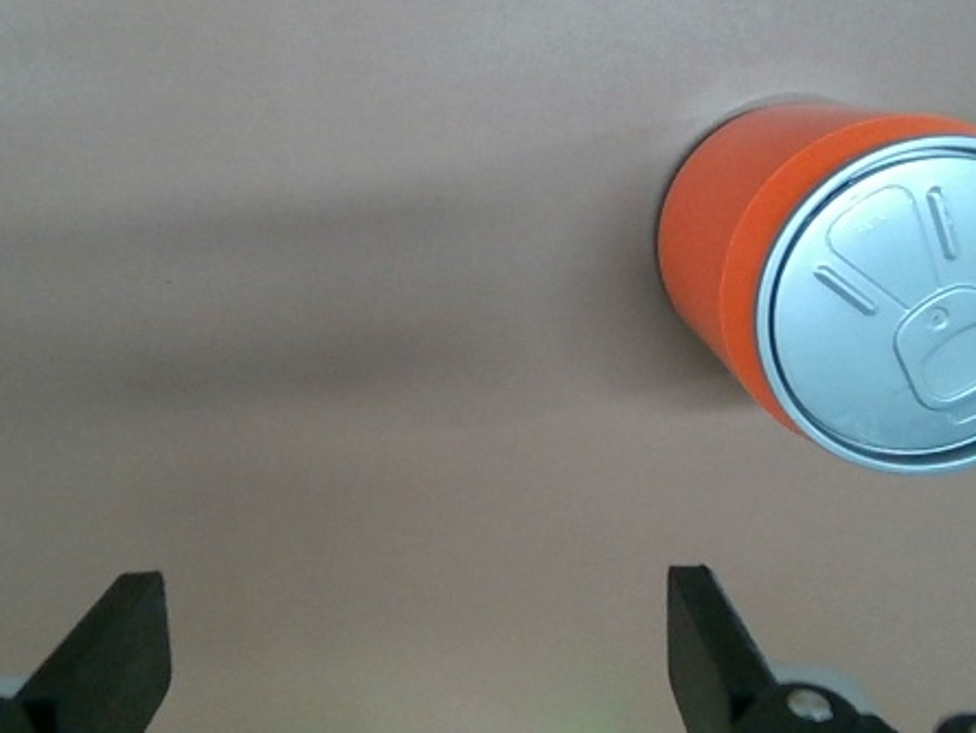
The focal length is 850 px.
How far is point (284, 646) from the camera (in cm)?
67.4
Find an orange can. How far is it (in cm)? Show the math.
Position in the image: (891, 273)
Edges: (798, 432), (962, 121)
Size in the image = sqrt((962 - 798)^2 + (432 - 121)^2) = 352 px
True size ≈ 16.2 cm
Depth = focal length * true size / size in the image = 850 * 16.2 / 352 = 39.1 cm
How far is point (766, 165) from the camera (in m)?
0.44
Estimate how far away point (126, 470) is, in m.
0.64
